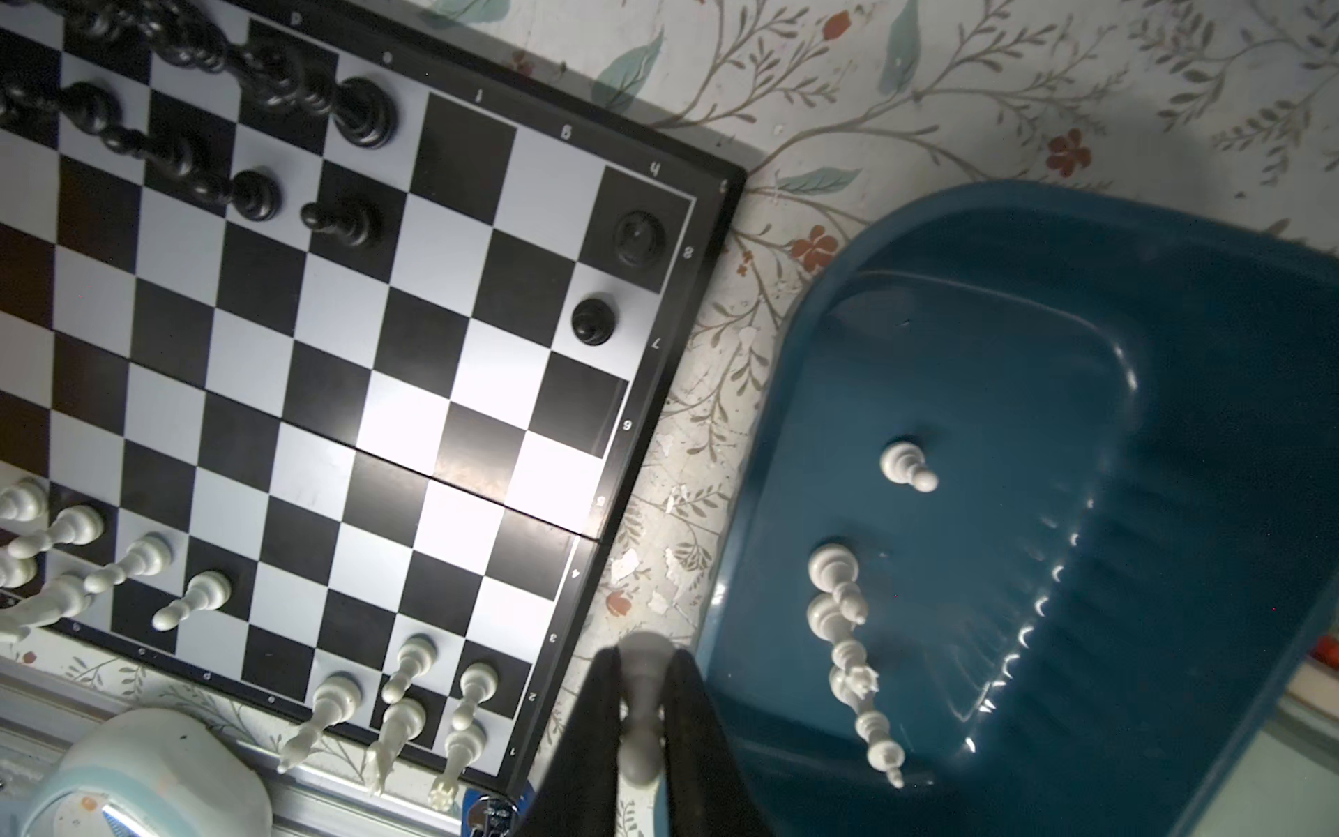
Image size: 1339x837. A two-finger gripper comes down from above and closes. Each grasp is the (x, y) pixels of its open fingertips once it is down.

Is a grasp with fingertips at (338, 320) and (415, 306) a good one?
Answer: No

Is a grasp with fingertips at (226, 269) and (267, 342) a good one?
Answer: No

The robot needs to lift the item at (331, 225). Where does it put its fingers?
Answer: [[297, 241], [403, 209]]

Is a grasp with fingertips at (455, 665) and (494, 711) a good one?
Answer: Yes

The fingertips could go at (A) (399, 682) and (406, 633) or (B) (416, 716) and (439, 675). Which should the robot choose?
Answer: A

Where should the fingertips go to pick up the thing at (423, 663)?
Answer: [[386, 642], [441, 680]]

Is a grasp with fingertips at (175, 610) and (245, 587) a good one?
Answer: Yes

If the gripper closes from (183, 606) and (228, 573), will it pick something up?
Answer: Yes

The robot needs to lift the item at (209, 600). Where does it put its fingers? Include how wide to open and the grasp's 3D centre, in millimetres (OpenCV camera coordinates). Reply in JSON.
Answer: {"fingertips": [[201, 547], [209, 636]], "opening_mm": 42, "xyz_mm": [-190, 75, 202]}

